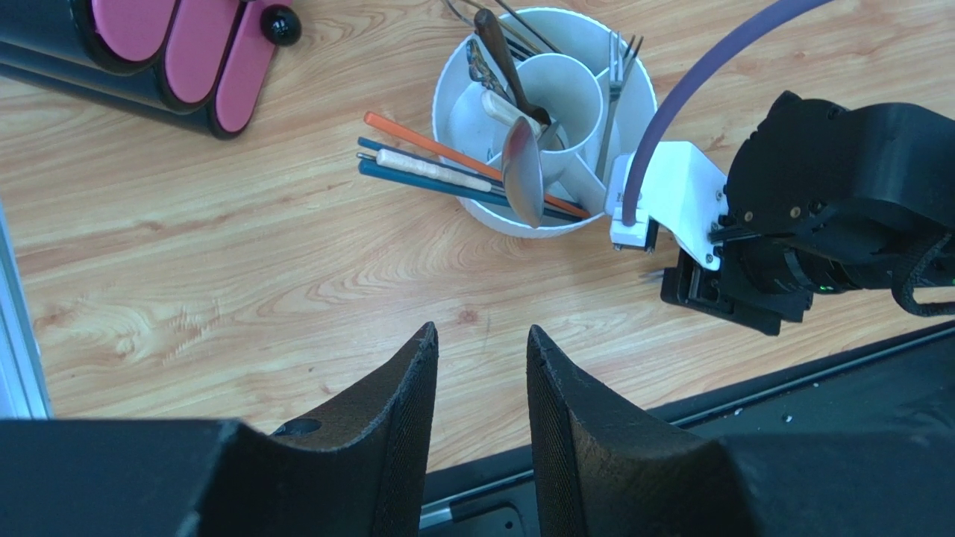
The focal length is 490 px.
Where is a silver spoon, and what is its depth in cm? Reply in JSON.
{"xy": [522, 174], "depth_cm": 20.6}
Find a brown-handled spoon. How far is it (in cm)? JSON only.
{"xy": [489, 30], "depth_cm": 23.8}
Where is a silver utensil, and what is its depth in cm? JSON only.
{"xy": [618, 73], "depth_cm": 32.7}
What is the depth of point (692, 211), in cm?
26.1
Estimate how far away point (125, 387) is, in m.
0.40
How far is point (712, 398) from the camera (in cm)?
41.3
